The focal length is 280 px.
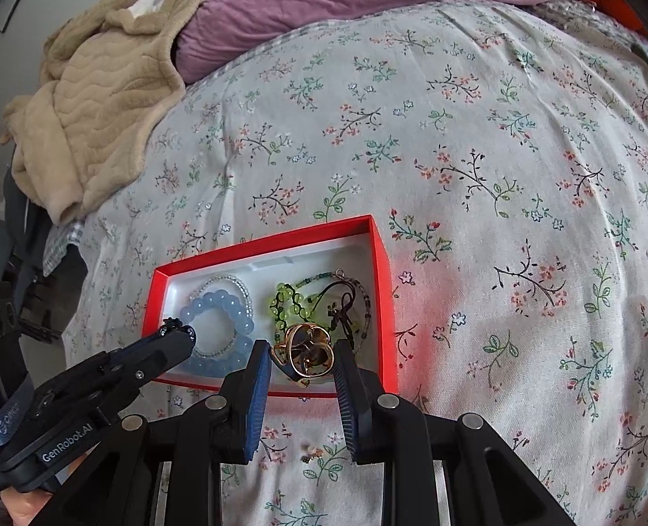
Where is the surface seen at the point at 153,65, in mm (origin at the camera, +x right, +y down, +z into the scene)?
(-323, -399, 379)

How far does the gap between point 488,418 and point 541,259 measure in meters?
0.104

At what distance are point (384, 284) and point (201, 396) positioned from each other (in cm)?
17.5

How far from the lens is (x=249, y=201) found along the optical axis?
26.5 cm

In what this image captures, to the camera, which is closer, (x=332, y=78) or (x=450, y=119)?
(x=450, y=119)

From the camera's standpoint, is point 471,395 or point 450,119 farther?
point 450,119

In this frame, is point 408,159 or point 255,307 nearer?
point 255,307

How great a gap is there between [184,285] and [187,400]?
10.1 cm

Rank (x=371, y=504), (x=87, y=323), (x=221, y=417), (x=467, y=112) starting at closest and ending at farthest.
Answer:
1. (x=221, y=417)
2. (x=371, y=504)
3. (x=467, y=112)
4. (x=87, y=323)

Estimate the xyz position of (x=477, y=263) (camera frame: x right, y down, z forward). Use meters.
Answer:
(0.099, -0.001, 0.163)

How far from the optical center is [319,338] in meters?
0.122

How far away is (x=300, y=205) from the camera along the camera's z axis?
9.36 inches

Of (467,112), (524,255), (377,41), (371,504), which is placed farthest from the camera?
(377,41)

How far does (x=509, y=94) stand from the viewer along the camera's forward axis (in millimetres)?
188

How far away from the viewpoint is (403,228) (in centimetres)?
19.8

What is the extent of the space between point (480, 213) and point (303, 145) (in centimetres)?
17.8

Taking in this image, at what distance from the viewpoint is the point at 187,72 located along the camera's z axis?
452 mm

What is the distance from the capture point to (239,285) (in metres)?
0.186

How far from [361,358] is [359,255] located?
56 mm

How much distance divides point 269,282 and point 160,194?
299mm

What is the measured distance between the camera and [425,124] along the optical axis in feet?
0.710

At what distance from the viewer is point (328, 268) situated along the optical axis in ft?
0.541

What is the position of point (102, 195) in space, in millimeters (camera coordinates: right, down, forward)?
(-442, -146, 431)
